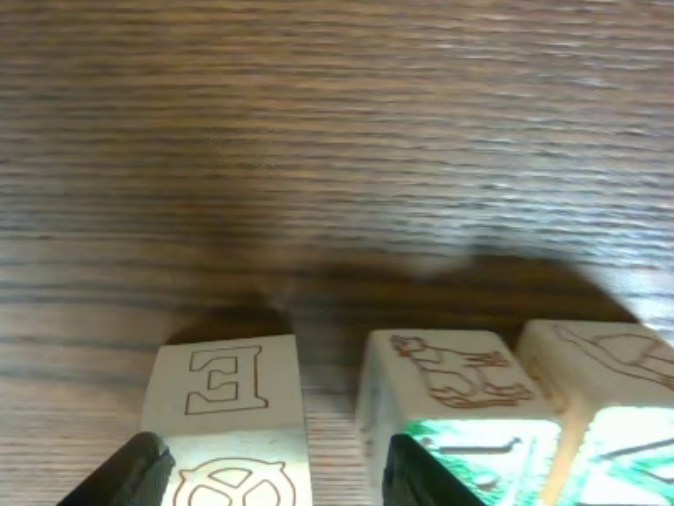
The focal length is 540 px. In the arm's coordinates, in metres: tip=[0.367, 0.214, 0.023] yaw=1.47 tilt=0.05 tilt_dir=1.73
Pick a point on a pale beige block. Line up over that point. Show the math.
Pale beige block: at (221, 407)
Going straight down, the gripper lands at: (269, 461)
Gap right in the picture ~ -0.008 m
Gap up in the picture ~ 0.007 m
Picture right, in the arm's axes = (cos(yaw), sin(yaw)) = (cos(1.47), sin(1.47)) = (0.101, 0.995)
Picture up, in the arm's axes = (-sin(yaw), cos(yaw)) = (-0.995, 0.101)
Move = gap right * picture right + gap up * picture up = -0.008 * (0.101, 0.995) + 0.007 * (-0.995, 0.101) = (-0.008, -0.007) m
New position = tip + move = (0.367, 0.214) + (-0.008, -0.007) = (0.359, 0.207) m
Distance to move = sqrt((-0.008)**2 + (-0.007)**2) = 0.011 m
Lined up before moving (within 0.02 m)? 0.011 < 0.02, so yes
